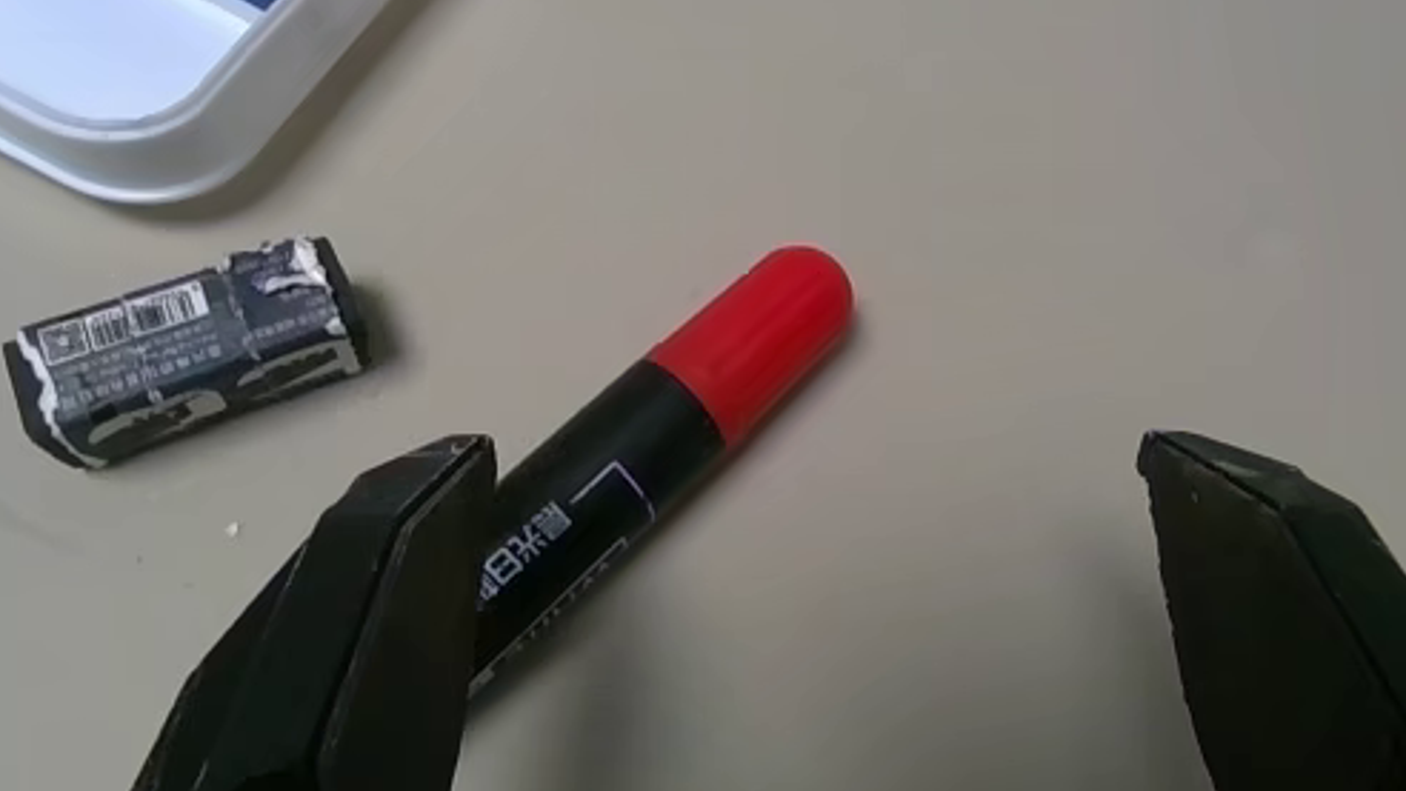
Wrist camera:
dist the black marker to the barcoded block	59 mm
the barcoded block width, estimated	20 mm
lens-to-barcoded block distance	147 mm
